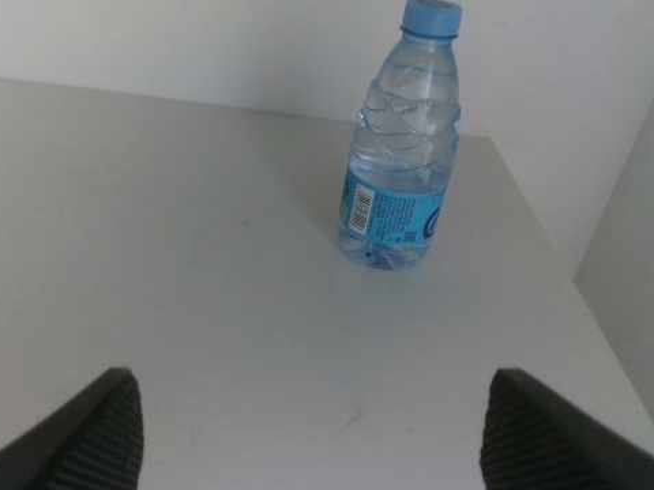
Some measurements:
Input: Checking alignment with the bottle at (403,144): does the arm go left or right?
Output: right
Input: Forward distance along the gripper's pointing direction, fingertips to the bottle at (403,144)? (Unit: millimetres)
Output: 265
